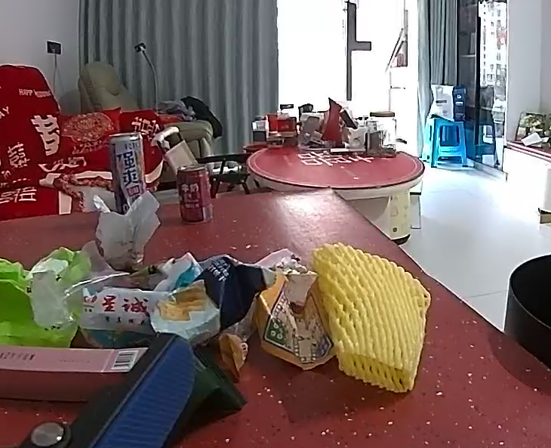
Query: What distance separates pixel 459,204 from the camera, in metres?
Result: 2.62 metres.
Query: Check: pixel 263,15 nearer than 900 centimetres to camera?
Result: Yes.
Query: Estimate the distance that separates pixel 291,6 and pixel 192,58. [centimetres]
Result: 107 centimetres.
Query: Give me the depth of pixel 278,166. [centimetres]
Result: 175 centimetres.
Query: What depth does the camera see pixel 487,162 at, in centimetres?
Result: 353 centimetres.
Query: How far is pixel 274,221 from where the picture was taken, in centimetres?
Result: 70 centimetres.
